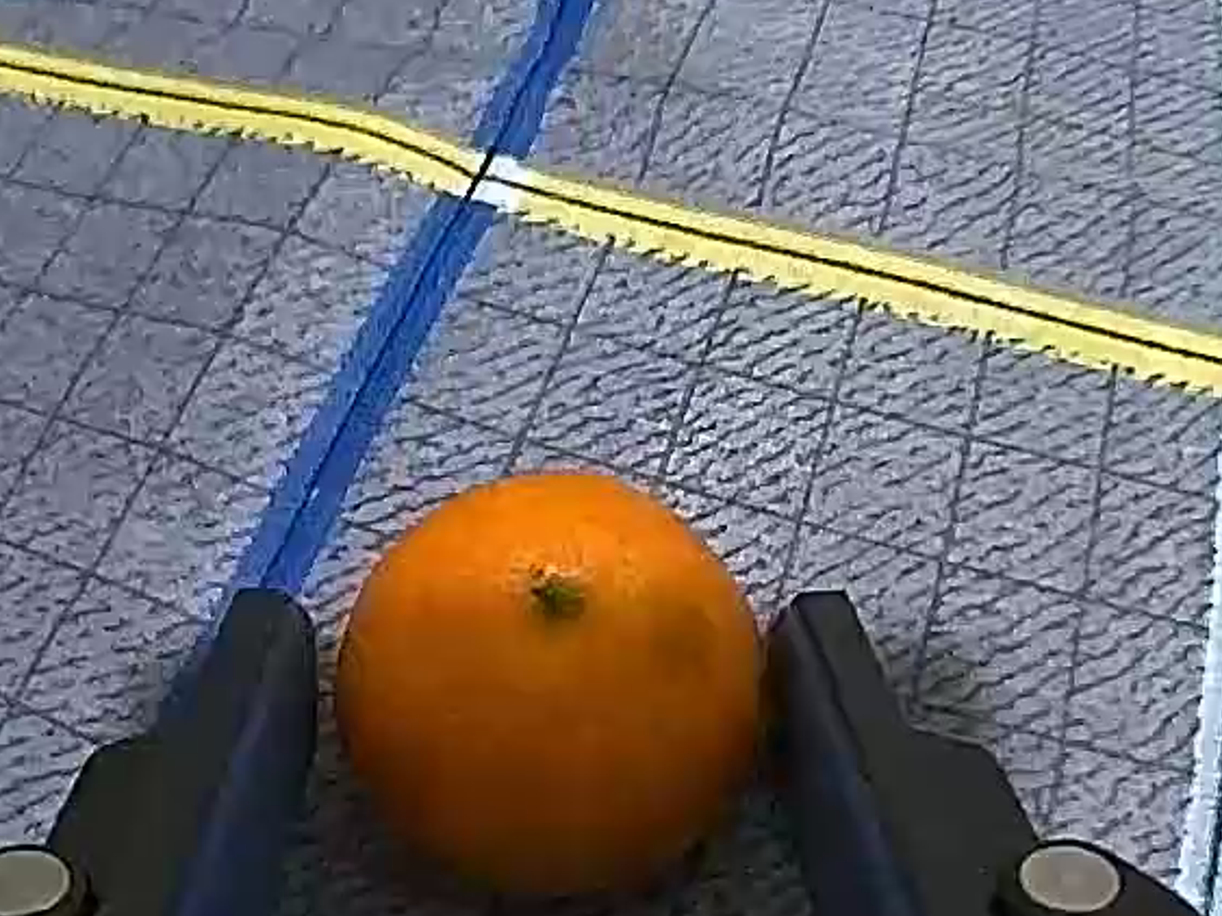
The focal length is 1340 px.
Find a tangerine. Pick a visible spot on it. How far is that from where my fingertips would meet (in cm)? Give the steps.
Where the fingertips would meet: at (545, 651), depth: about 12.9 cm
Tangerine: at (550, 654), depth: about 10.2 cm
Forward = object depth - fingertip depth = 10.2 - 12.9 = -2.7 cm
Right of the fingertips: about 0.0 cm
Down from the fingertips: about -0.7 cm
Distance = sqrt(forward^2 + right^2 + down^2) = sqrt((-2.7)^2 + 0.0^2 + (-0.7)^2) = 2.8 cm
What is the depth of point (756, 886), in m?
0.115
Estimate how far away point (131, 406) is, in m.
0.156
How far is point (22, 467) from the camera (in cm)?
15.1
